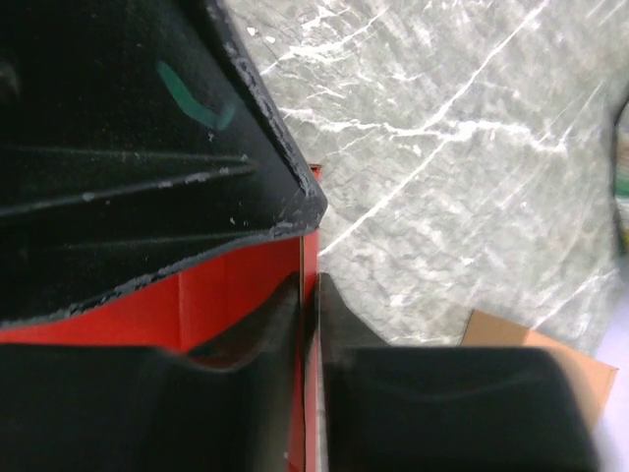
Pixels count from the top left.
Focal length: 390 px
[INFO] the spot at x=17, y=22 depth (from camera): 52 millimetres
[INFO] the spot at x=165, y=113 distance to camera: 71 millimetres
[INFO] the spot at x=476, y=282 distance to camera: 323 millimetres
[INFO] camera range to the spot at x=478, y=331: 313 millimetres
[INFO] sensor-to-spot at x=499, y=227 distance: 330 millimetres
